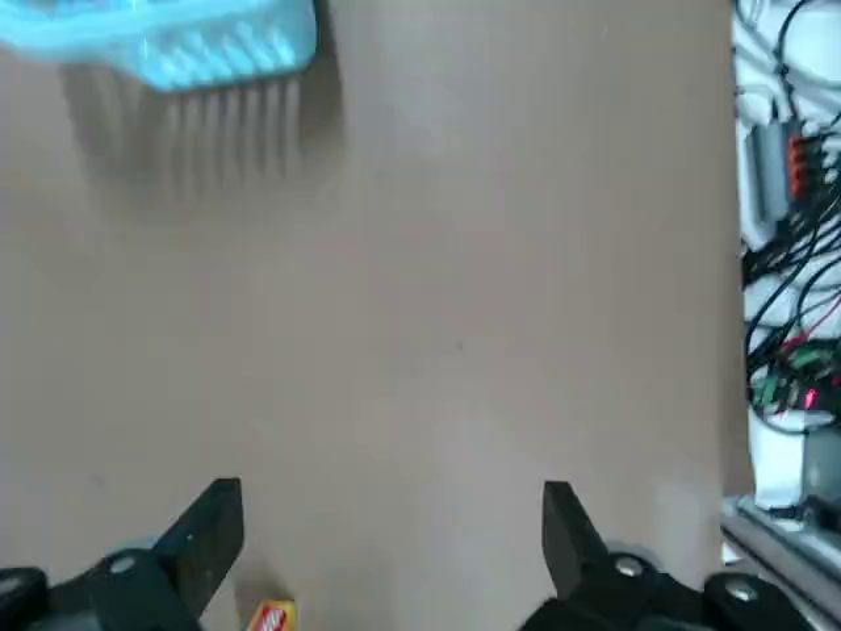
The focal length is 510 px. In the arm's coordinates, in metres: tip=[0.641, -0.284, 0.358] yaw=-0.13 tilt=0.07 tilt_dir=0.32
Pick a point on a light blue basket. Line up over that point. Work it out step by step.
Light blue basket: pixel (176, 45)
Spot straight below the gripper: (397, 339)
Offset right in the picture: about -0.150 m
Offset up in the picture: about 0.222 m
Picture right, in the arm's axes = (cos(yaw), sin(yaw)) = (cos(-0.13), sin(-0.13)) = (0.992, -0.130)
Picture up, in the arm's axes = (-sin(yaw), cos(yaw)) = (0.130, 0.992)
Move = offset right * picture right + offset up * picture up = -0.150 * (0.992, -0.130) + 0.222 * (0.130, 0.992) = (-0.120, 0.240) m
New position = tip + move = (0.641, -0.284) + (-0.120, 0.240) = (0.521, -0.044) m
Distance to move = sqrt((-0.120)^2 + 0.240^2) = 0.268 m
Lined up to begin with (within 0.02 m)? 0.268 >= 0.02, so no
